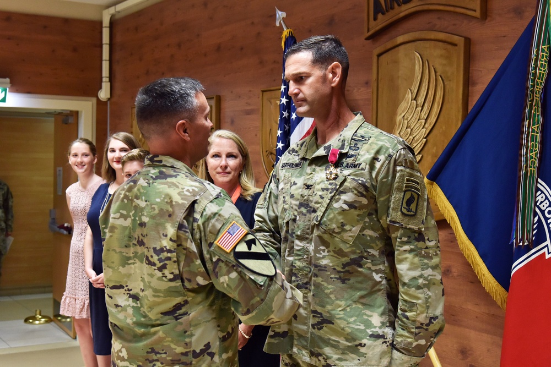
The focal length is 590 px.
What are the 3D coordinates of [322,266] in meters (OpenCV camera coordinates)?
(0.14, 0.25, 1.78)

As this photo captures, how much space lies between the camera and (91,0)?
580 centimetres

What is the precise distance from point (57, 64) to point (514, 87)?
4795 millimetres

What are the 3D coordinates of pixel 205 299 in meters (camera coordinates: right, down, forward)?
(-0.18, 0.30, 1.51)

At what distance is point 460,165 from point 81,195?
276 centimetres

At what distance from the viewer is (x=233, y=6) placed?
14.9 feet

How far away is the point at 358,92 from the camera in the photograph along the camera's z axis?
11.2ft

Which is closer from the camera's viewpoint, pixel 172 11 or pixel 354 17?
pixel 354 17

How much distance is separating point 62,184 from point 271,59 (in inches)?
116

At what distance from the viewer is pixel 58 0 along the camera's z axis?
18.9 ft

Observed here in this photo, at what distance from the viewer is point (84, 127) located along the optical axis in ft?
19.6

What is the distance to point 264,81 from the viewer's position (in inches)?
166

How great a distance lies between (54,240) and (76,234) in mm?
2117

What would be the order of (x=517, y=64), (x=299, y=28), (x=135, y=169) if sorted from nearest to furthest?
1. (x=517, y=64)
2. (x=135, y=169)
3. (x=299, y=28)

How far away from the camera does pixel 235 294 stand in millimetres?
1434

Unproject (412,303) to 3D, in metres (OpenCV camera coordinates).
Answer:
(0.39, 0.34, 1.65)

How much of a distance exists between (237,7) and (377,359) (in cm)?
340

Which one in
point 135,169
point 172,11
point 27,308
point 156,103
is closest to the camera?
point 156,103

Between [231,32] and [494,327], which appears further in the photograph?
[231,32]

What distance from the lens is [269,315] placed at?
147 cm

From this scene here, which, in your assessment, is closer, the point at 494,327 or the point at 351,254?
the point at 351,254

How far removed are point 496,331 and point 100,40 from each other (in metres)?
4.92

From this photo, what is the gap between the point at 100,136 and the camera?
6.11 meters
